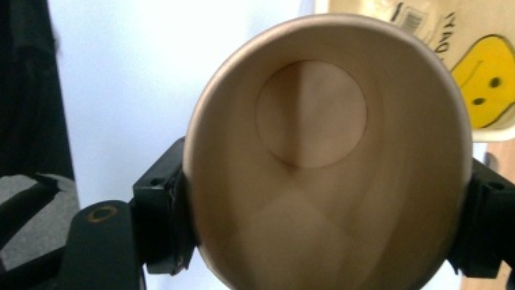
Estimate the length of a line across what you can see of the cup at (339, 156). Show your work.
Physical span ~ 7.0 cm
Edge pixels: (184, 156), (469, 156)
Span in pixels = 469 - 184 = 285 px
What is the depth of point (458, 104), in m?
0.068
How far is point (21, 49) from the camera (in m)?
0.302
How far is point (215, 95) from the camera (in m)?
0.071
